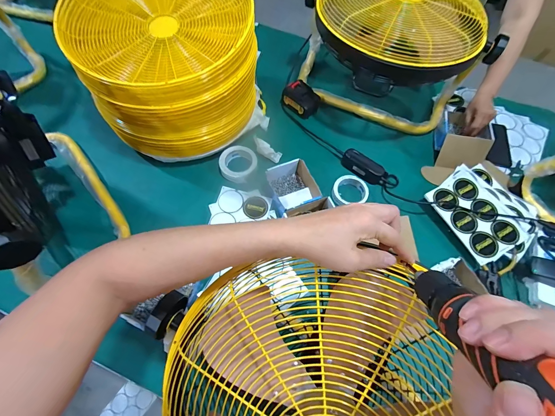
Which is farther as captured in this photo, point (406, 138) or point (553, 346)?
point (406, 138)

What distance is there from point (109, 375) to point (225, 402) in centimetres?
110.5

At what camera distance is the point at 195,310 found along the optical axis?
1.169 ft

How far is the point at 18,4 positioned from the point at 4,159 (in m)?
0.885

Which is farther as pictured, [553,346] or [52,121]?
[52,121]

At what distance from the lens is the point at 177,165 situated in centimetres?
79.6

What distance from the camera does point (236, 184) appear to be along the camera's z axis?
0.779m

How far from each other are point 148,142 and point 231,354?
1.943 feet

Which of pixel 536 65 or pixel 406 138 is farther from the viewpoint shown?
pixel 536 65

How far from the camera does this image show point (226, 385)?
14.33 inches

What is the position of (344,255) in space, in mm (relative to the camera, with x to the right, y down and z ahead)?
(64, 45, 255)

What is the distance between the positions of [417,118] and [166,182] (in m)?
0.823

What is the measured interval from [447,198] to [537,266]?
0.258 m

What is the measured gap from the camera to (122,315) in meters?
0.543

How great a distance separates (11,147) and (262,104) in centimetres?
61.8

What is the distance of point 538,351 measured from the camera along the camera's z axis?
0.142m

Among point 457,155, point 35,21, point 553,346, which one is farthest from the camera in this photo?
point 35,21

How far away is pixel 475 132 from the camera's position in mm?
784

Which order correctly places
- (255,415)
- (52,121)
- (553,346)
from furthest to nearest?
(52,121) → (255,415) → (553,346)

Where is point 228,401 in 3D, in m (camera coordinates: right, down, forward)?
(-0.066, 0.261, 0.363)

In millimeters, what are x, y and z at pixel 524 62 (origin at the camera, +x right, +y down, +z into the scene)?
(1722, -1014, 1872)

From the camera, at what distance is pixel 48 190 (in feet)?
2.410

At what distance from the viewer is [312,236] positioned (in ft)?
0.857
